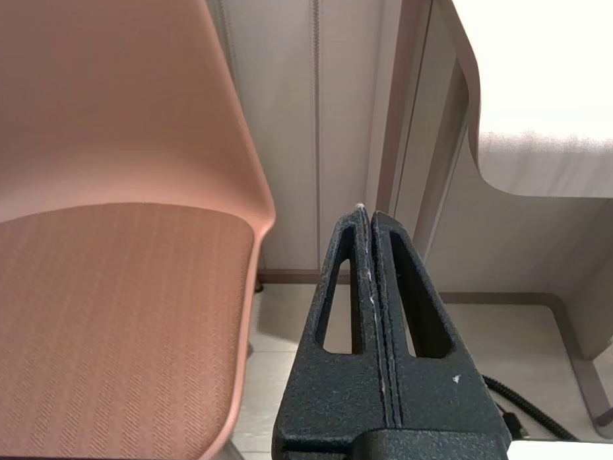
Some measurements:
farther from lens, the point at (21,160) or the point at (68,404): the point at (21,160)
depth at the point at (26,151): 55.3 centimeters
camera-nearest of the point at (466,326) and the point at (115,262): the point at (115,262)
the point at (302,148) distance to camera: 81.7 centimeters
